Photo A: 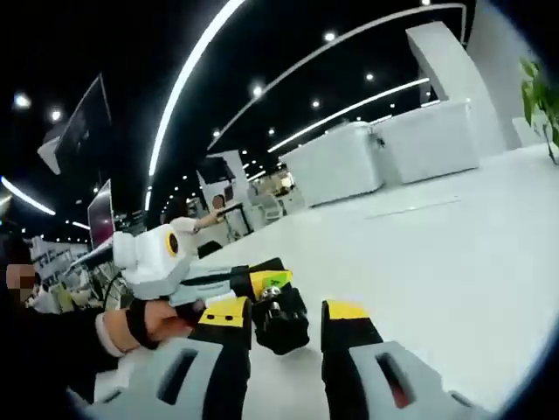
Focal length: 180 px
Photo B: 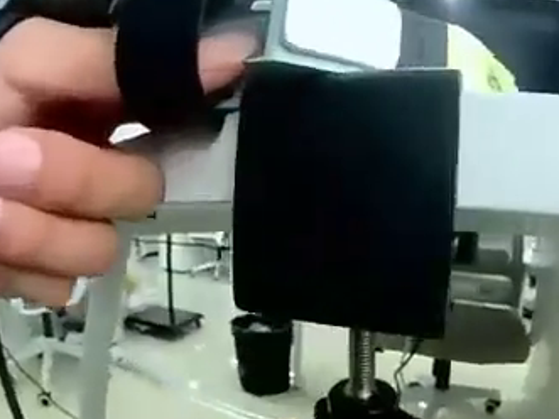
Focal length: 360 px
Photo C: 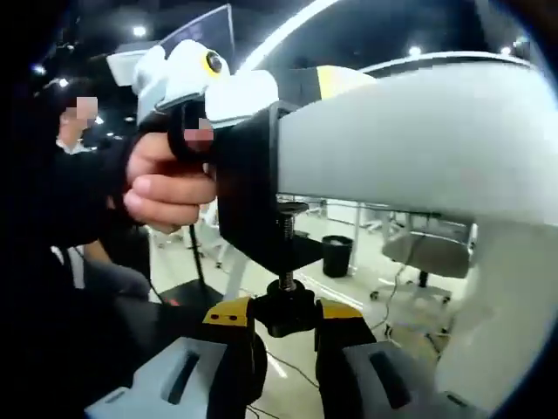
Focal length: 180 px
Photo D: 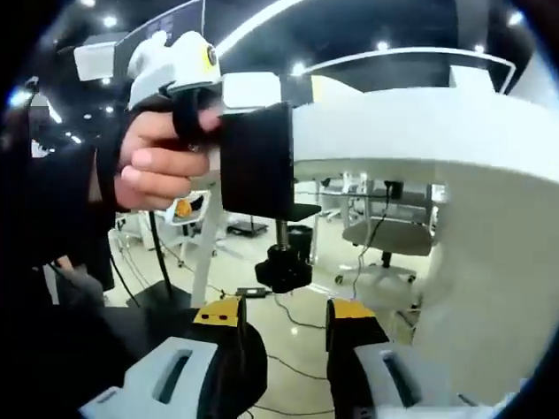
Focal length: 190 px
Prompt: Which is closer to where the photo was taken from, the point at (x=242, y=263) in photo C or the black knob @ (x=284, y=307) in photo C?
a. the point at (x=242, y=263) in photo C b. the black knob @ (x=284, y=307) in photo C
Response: b

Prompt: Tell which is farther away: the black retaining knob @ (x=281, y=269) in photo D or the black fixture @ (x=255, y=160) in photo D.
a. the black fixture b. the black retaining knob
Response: b

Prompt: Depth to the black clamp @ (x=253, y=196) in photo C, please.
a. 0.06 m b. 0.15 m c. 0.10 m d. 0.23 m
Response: a

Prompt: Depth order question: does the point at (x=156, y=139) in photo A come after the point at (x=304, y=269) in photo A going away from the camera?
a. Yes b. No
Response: a

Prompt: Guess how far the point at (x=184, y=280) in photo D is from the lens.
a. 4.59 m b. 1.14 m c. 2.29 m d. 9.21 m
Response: b

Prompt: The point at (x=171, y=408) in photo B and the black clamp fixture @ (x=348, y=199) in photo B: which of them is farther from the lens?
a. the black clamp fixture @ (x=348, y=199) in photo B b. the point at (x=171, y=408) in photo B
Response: b

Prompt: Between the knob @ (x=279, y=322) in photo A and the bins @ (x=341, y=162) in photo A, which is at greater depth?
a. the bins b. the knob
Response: a

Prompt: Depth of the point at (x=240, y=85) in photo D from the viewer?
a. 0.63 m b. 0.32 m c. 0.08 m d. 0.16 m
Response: c

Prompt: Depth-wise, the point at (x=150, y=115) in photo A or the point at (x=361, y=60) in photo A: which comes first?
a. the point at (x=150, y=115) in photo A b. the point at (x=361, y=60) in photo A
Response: a

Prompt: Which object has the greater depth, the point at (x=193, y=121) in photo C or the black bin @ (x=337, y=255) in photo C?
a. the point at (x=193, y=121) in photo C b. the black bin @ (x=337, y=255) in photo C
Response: b

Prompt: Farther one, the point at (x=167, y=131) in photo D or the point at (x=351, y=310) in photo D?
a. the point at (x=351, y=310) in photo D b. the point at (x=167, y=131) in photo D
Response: b

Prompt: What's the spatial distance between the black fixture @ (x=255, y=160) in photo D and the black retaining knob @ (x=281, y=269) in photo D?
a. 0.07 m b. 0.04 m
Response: a

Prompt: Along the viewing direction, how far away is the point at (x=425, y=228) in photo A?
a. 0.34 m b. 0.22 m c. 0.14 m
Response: b

